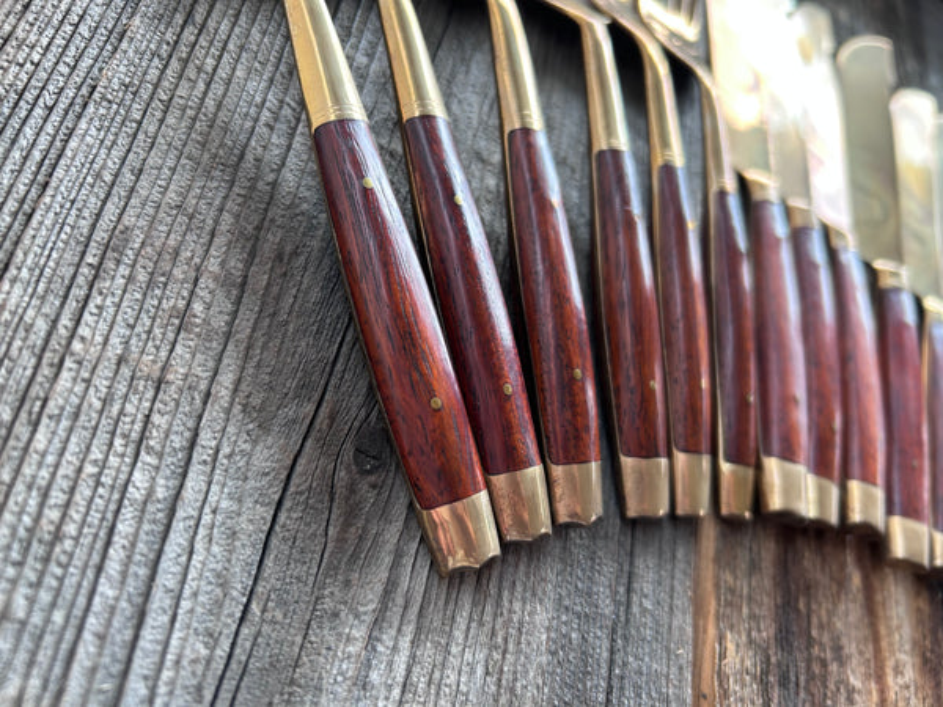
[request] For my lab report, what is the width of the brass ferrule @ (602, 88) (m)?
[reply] Something like 0.009 m.
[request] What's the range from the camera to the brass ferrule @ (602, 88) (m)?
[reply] Around 0.280 m.
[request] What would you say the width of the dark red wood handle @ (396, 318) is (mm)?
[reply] About 16 mm across.
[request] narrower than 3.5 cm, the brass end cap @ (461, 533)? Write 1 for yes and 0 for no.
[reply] 1
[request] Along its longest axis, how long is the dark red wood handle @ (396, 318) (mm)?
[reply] Around 81 mm, longest side.
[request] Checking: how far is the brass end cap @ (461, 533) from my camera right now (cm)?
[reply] Roughly 22.1 cm from the viewpoint.
